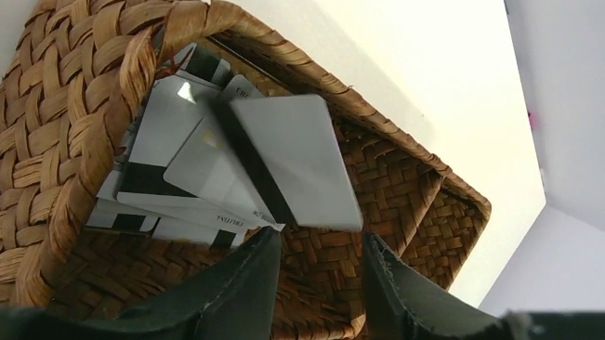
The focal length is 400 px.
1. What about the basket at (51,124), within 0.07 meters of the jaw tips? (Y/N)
N
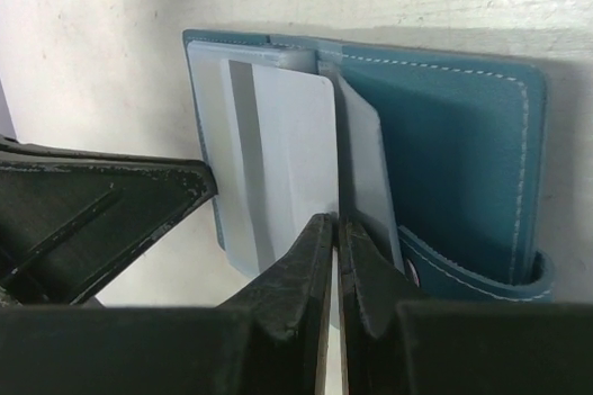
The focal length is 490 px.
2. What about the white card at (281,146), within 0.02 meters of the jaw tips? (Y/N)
N
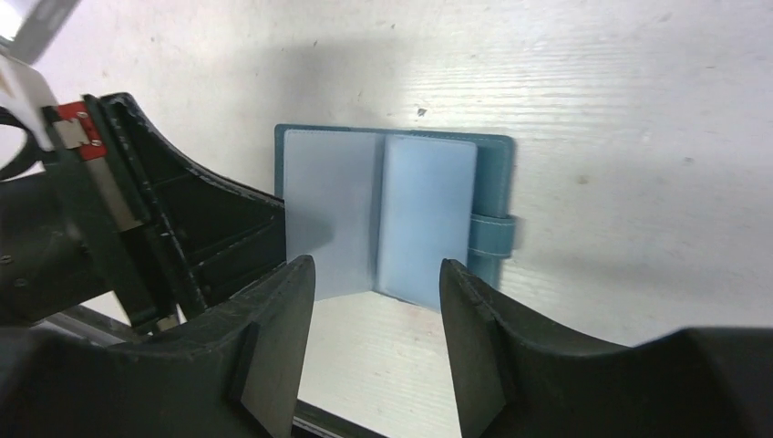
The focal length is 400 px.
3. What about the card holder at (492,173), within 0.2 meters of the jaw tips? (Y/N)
Y
